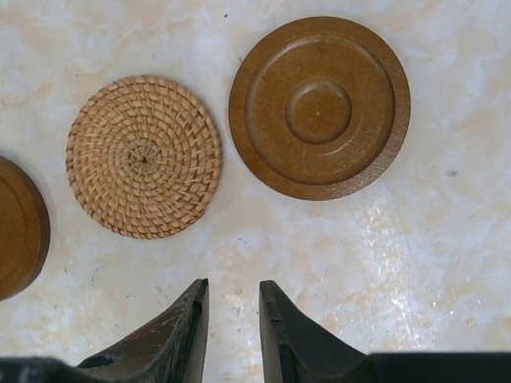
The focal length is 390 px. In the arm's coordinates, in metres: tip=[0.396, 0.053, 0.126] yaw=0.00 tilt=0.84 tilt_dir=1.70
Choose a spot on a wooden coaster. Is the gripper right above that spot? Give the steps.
Wooden coaster: at (320, 104)
Spot straight below the gripper: (258, 258)
Error right in the image ≈ 0.038 m
Error up in the image ≈ 0.098 m
Image right, in the arm's axes = (cos(yaw), sin(yaw)) = (cos(0.00), sin(0.00)) = (1.000, 0.000)
Image up, in the arm's axes = (-sin(yaw), cos(yaw)) = (0.000, 1.000)
Move = error right × image right + error up × image up = 0.038 × (1.000, 0.000) + 0.098 × (0.000, 1.000) = (0.038, 0.098) m
Target = tip + move = (0.396, 0.053) + (0.038, 0.098) = (0.434, 0.151) m
Distance to move = √(0.038² + 0.098²) = 0.105 m
Lined up (within 0.02 m)? 0.105 ≥ 0.02, so no
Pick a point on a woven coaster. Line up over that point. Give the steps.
Woven coaster: at (144, 149)
Spot straight below the gripper: (258, 258)
Error right in the image ≈ -0.075 m
Error up in the image ≈ 0.071 m
Image right, in the arm's axes = (cos(yaw), sin(yaw)) = (cos(0.00), sin(0.00)) = (1.000, 0.000)
Image up, in the arm's axes = (-sin(yaw), cos(yaw)) = (0.000, 1.000)
Move = error right × image right + error up × image up = -0.075 × (1.000, 0.000) + 0.071 × (0.000, 1.000) = (-0.075, 0.071) m
Target = tip + move = (0.396, 0.053) + (-0.075, 0.071) = (0.321, 0.124) m
Distance to move = √((-0.075)² + 0.071²) = 0.103 m
Lined up before the move (within 0.02 m)? 0.103 ≥ 0.02, so no
